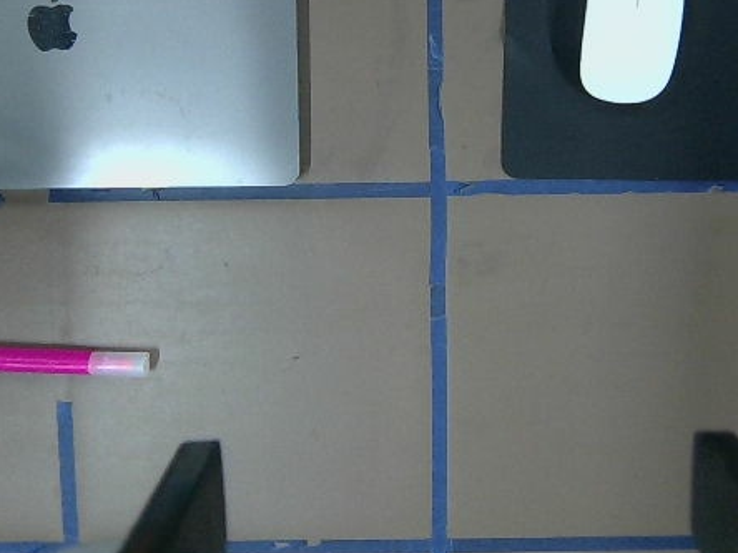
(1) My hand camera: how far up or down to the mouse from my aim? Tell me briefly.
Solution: Just 0.125 meters up.
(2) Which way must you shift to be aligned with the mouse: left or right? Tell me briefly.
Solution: My answer: right.
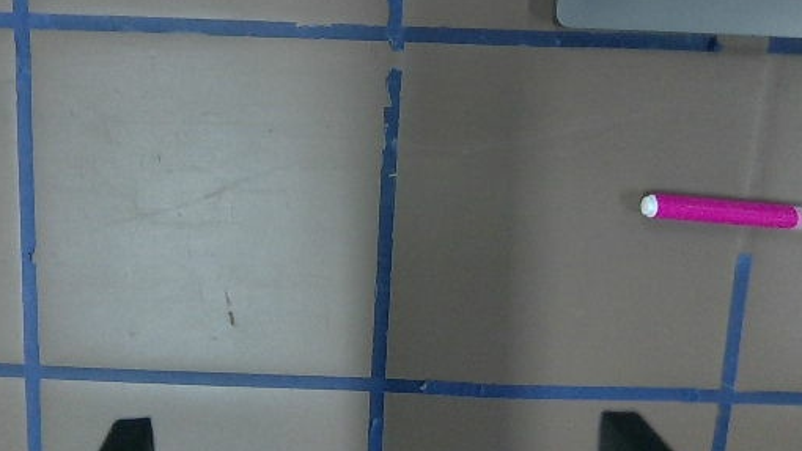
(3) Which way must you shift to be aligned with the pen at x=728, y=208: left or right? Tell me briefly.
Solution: My answer: right.
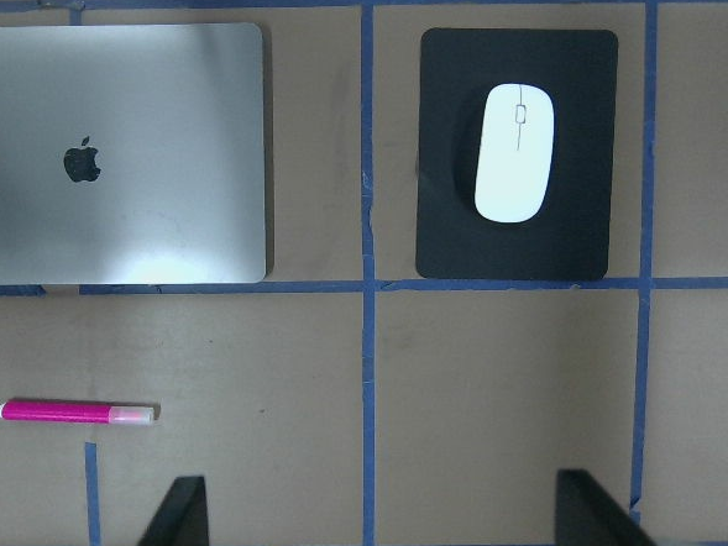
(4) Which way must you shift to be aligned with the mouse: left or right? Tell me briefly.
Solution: My answer: right.
